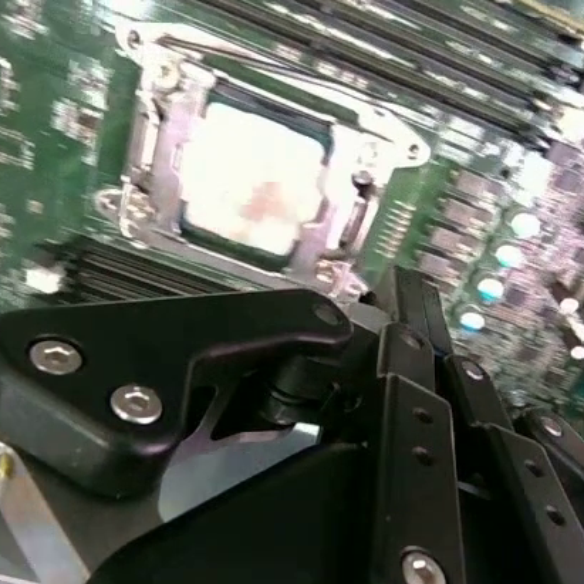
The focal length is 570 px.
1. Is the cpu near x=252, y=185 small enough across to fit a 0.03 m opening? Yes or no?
no
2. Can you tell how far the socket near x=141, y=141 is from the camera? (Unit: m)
0.19 m
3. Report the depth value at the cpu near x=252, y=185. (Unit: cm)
19 cm
